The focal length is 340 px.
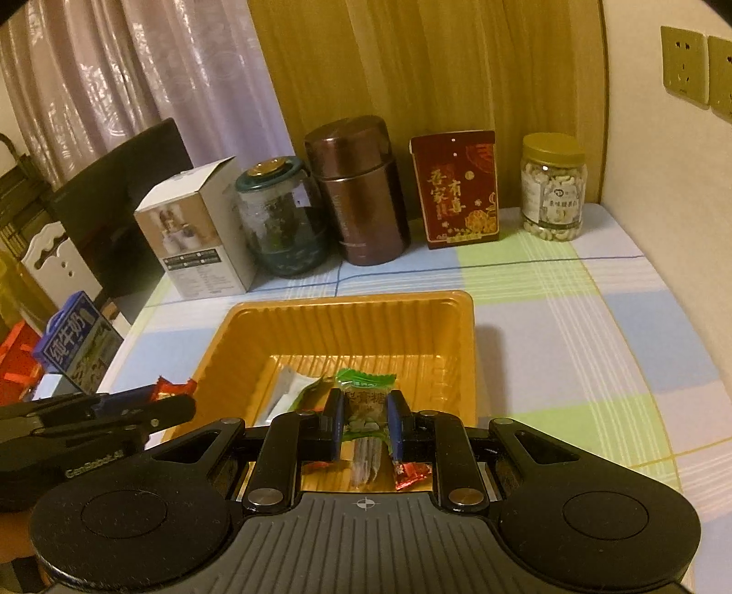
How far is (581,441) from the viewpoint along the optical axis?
246mm

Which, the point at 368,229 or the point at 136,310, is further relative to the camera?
the point at 136,310

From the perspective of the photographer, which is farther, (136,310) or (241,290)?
(136,310)

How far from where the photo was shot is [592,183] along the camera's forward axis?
468 millimetres

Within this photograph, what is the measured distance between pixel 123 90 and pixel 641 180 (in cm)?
177.7

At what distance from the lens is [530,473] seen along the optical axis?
61 millimetres

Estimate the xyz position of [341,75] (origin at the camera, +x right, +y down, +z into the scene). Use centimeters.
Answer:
(-3.7, -33.5, 38.8)

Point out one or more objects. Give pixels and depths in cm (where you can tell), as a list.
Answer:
- red candy (174, 387)
- red wrapper (412, 473): 23.8 cm
- blue milk carton (76, 343): 65.9 cm
- orange tray (468, 347): 27.1 cm
- green-wrapped candy (365, 402): 13.2 cm
- white packet (289, 386): 34.5 cm

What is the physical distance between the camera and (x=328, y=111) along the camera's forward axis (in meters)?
0.43

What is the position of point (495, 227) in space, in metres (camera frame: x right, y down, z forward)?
(0.180, -0.126, 0.448)

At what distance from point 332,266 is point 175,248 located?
0.802 feet

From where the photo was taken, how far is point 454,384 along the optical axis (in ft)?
0.94

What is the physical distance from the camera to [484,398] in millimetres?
305

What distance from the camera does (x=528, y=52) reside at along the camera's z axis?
1.100 ft

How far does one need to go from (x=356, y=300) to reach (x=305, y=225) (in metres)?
0.17

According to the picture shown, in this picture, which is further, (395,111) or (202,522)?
(395,111)

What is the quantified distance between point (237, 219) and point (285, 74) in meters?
0.23

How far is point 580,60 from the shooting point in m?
0.32
